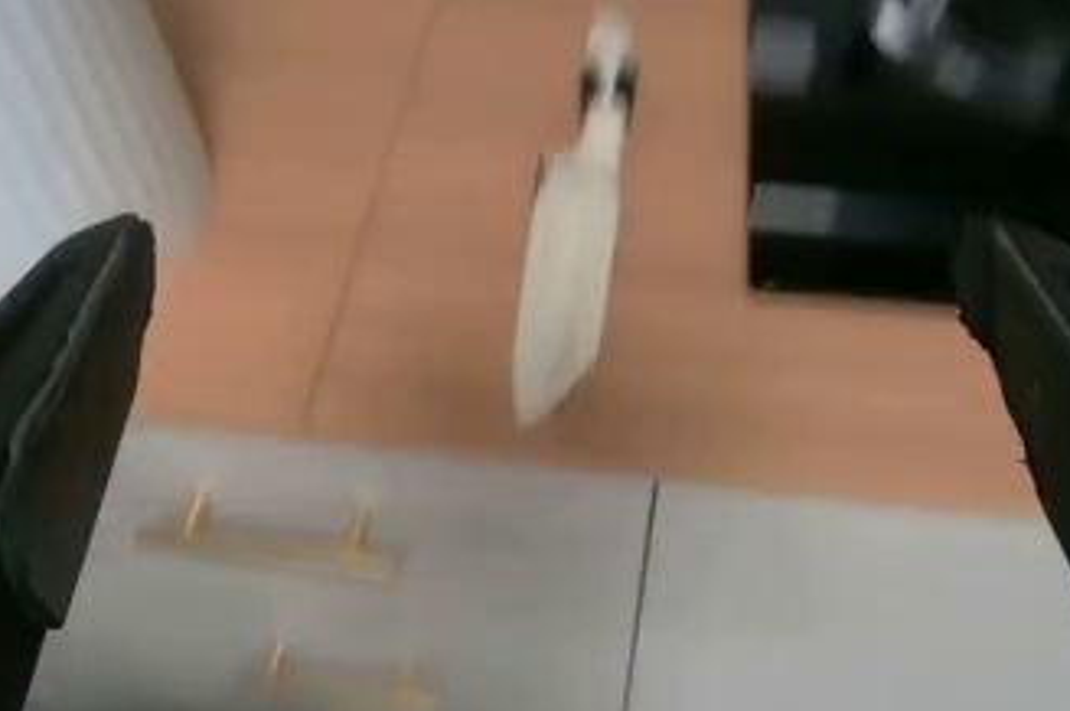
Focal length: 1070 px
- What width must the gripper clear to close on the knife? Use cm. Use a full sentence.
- The span of the knife from edge to edge is 3.8 cm.
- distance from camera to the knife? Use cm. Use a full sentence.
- From the viewpoint of this photo, the knife is 47.2 cm away.
